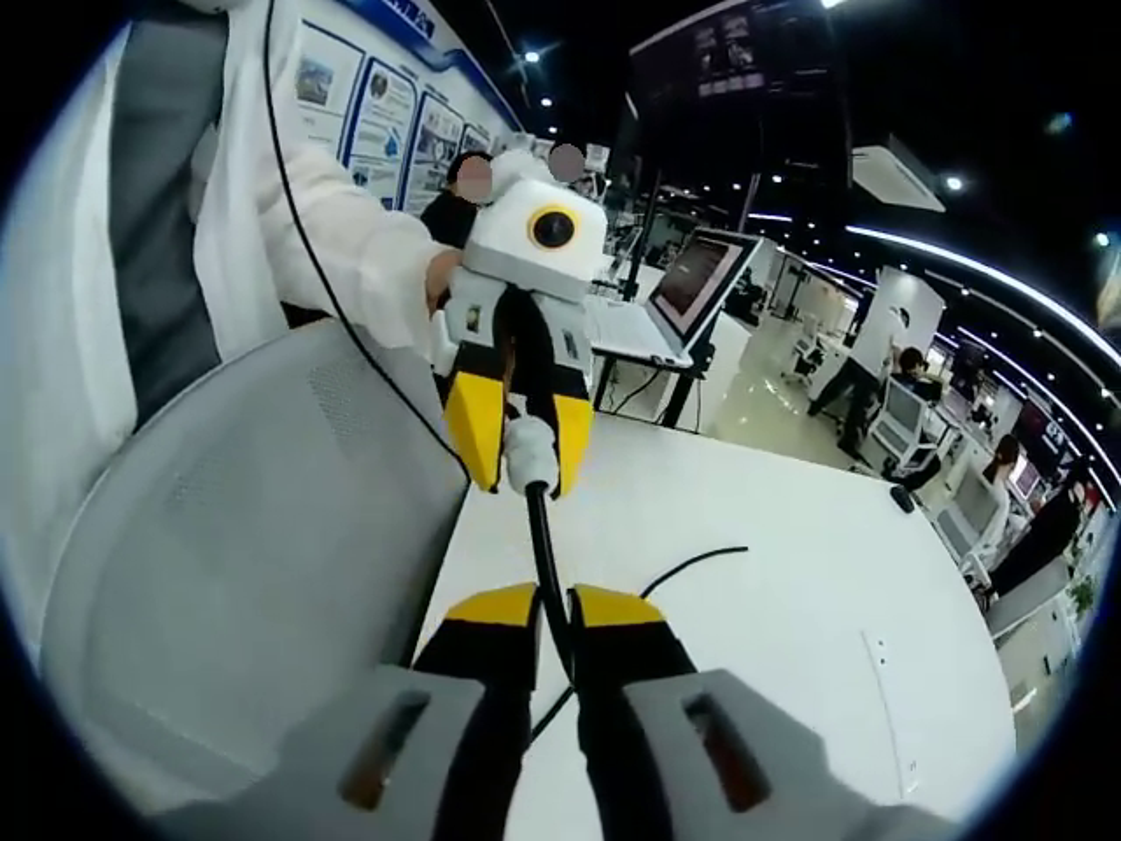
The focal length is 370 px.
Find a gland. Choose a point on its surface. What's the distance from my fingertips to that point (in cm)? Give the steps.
Where the fingertips would meet: at (571, 589), depth ≈ 12.5 cm
Gland: at (529, 459), depth ≈ 13.3 cm
Forward = object depth - fingertip depth = 13.3 - 12.5 = 0.8 cm
Right of the fingertips ≈ -1.5 cm
Down from the fingertips ≈ -4.8 cm
Total distance = √(forward² + right² + down²) = √(0.8² + (-1.5)² + (-4.8)²) = 5.1 cm
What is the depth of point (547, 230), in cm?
17.3
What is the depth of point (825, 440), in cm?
270.9
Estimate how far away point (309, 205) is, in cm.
21.7
